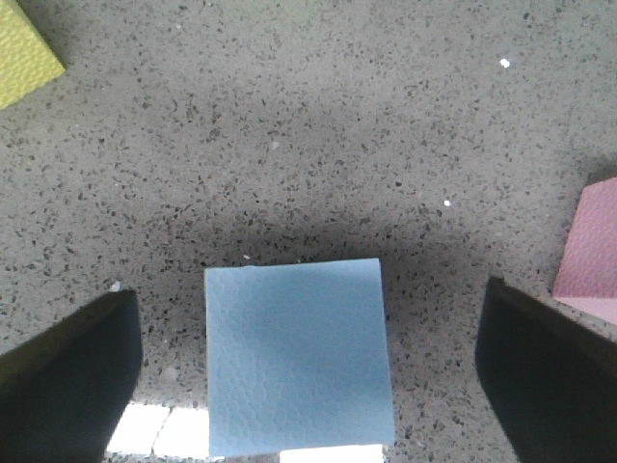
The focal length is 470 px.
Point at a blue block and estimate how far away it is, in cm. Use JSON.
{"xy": [299, 367], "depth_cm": 15.4}
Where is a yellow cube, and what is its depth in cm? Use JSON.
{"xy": [29, 65], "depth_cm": 20.6}
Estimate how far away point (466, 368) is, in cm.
22.0
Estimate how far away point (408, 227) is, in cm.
23.0
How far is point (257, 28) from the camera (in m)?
0.241
